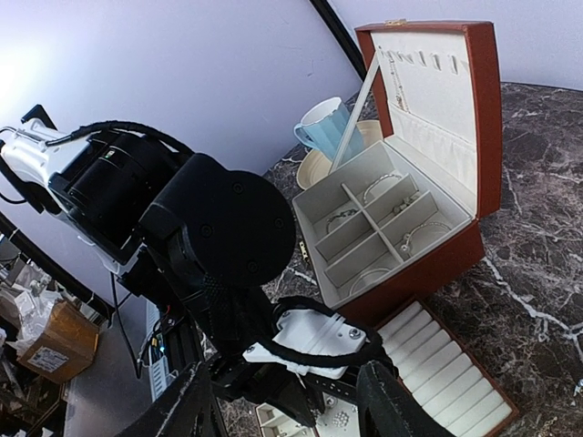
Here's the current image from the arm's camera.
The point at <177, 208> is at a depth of 12.8 cm.
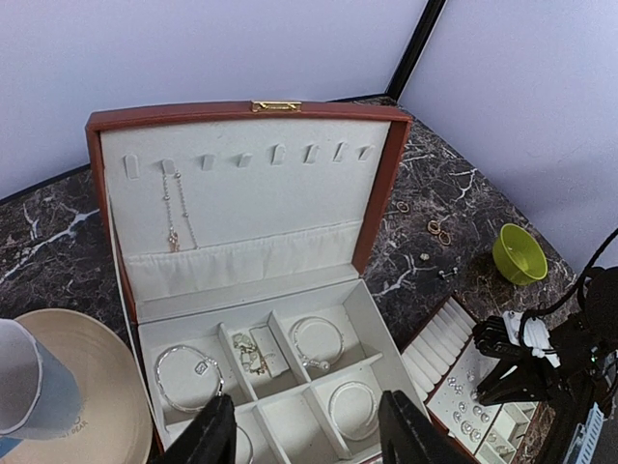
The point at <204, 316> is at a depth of 27.9 cm.
